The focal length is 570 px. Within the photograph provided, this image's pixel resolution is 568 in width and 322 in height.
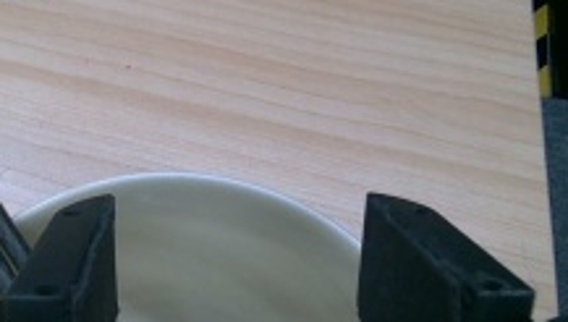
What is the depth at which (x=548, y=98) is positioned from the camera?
1195mm

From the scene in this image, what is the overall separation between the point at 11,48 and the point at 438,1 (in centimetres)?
20.1

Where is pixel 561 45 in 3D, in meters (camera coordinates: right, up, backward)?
(0.542, 0.226, -1.251)

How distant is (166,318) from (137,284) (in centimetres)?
1.5

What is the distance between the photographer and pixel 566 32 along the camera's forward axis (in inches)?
50.16

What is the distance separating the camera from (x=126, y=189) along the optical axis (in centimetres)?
13.2

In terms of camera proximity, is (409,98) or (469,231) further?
(409,98)

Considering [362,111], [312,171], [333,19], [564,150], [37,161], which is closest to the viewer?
[37,161]

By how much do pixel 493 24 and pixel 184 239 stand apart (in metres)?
0.210

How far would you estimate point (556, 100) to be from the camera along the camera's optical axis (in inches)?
47.07

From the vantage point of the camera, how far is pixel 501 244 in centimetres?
22.9

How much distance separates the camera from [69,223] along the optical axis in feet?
0.278

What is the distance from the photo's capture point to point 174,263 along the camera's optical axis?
0.150 meters

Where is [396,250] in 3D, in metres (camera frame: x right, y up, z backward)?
(0.017, -0.014, -0.091)

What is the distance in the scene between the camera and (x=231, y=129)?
231 millimetres

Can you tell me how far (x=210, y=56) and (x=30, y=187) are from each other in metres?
0.096

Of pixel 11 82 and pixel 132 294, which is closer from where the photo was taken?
pixel 132 294
